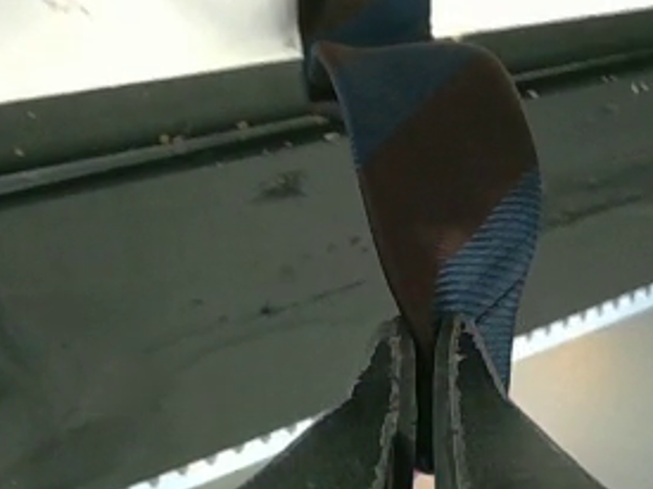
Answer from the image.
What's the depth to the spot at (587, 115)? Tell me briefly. Estimated at 38.0 centimeters.
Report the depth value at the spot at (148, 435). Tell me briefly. 33.4 centimeters, roughly.
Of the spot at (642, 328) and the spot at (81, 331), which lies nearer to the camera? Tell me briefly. The spot at (81, 331), I think.
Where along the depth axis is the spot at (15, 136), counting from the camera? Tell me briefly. About 27.8 centimeters from the camera.
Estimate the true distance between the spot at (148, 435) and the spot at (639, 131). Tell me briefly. Roughly 24.1 centimeters in a straight line.
